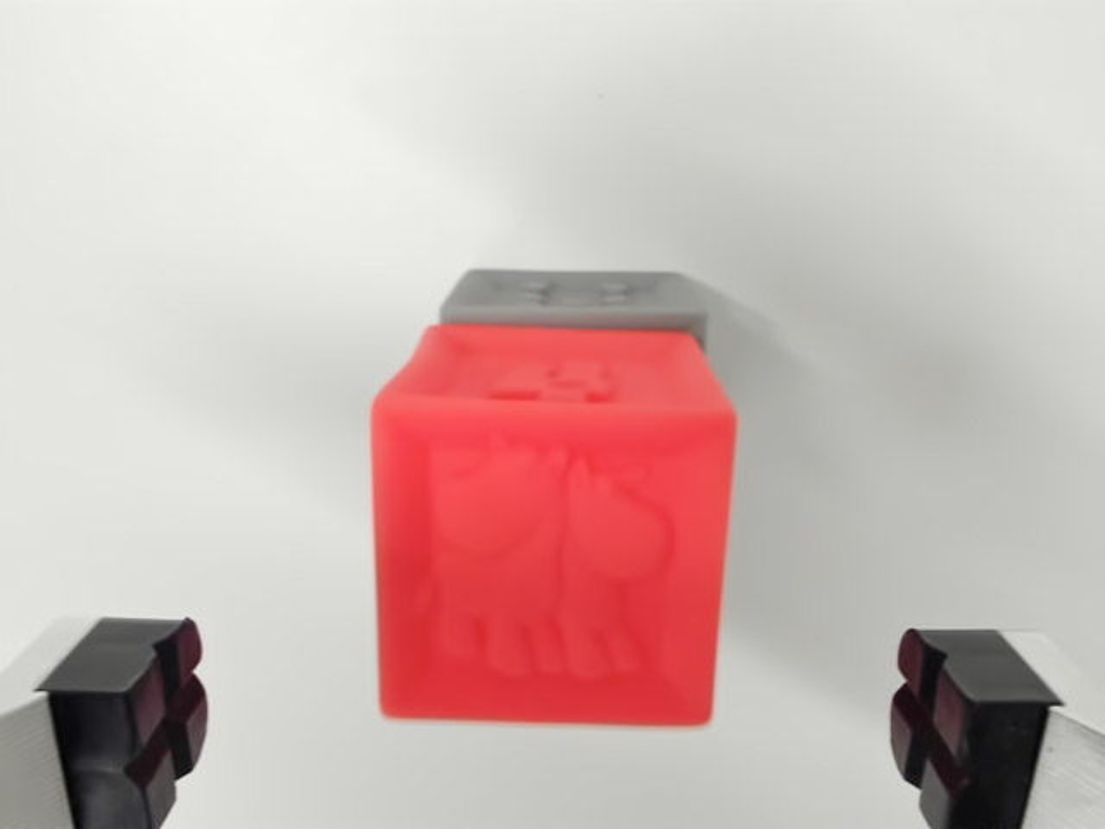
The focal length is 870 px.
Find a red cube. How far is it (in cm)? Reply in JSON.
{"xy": [555, 465], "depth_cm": 13.2}
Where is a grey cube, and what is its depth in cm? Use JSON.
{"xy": [515, 289], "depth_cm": 20.4}
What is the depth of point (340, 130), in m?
0.218
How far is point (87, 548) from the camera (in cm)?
25.0
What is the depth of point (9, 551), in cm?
25.1
